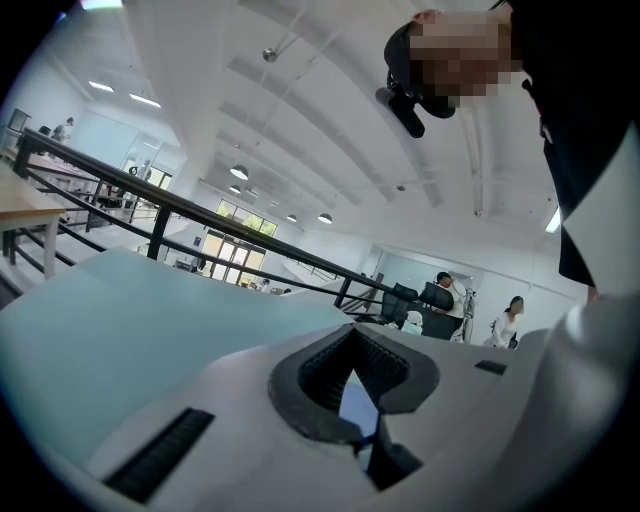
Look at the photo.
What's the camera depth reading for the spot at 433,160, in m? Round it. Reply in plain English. The z-distance from the camera to the spot at 433,160 is 2.4 metres.
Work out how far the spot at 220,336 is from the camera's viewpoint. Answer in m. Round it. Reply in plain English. From the lens, the spot at 220,336 is about 0.3 metres away.
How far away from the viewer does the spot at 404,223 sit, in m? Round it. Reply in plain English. Relative to the camera, the spot at 404,223 sits at a depth of 4.3 metres.
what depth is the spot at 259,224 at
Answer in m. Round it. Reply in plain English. The spot at 259,224 lies at roughly 6.7 metres from the camera.
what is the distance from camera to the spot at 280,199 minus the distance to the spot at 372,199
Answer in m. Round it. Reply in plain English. Depth-wise, the spot at 280,199 exceeds the spot at 372,199 by 1.9 metres.
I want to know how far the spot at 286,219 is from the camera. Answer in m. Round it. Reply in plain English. Measured from the camera, the spot at 286,219 is 7.2 metres away.
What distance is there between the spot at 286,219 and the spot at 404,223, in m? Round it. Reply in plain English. Between the spot at 286,219 and the spot at 404,223, the distance is 5.2 metres.
